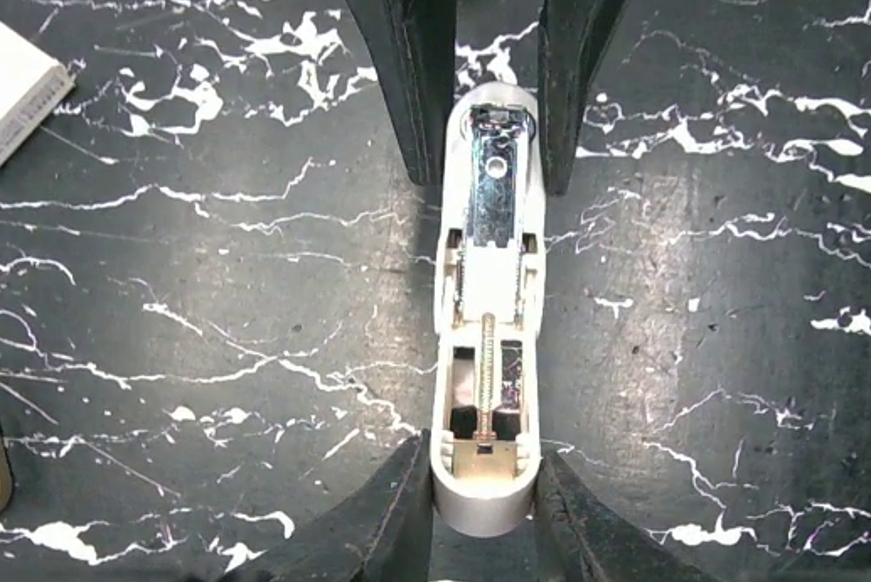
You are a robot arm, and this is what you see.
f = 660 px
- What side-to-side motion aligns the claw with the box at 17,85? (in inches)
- Left by 7.4 inches.
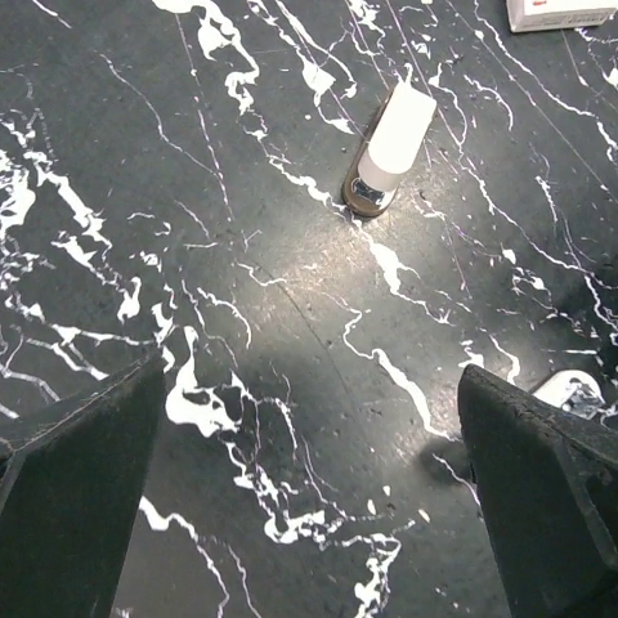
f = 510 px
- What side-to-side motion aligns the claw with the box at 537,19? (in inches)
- Right by 4.8 inches.
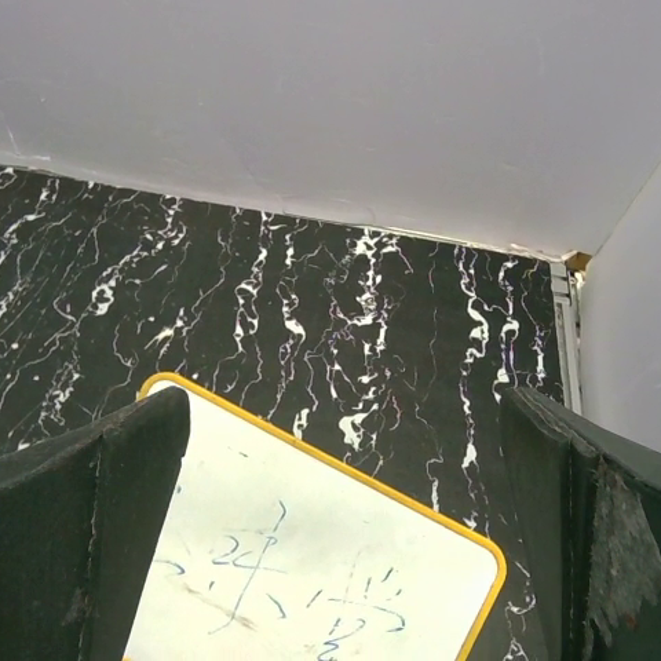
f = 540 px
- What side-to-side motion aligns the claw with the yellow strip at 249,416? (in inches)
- Left by 3.2 inches.
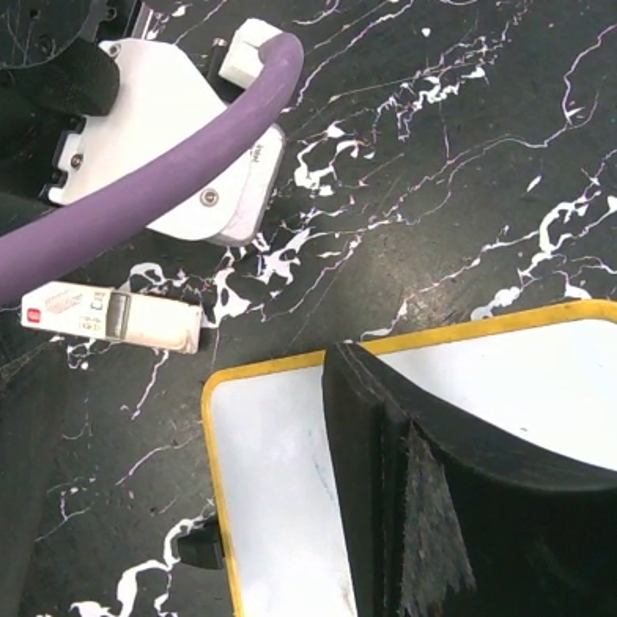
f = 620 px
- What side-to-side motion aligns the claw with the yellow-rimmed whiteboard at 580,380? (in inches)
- Right by 4.6 inches.
